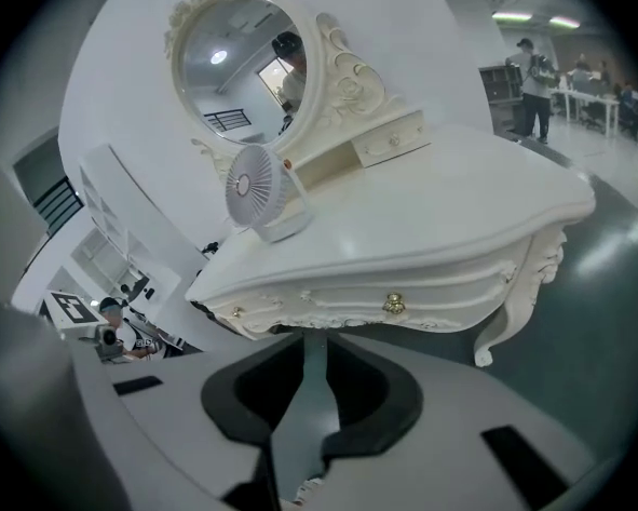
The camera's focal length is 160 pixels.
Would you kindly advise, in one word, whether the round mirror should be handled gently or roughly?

Gently

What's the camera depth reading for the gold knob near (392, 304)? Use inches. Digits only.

7.9

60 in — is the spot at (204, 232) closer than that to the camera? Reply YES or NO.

YES

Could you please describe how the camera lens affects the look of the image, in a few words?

Strong fisheye distortion with dark corners

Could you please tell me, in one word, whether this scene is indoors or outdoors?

Indoors

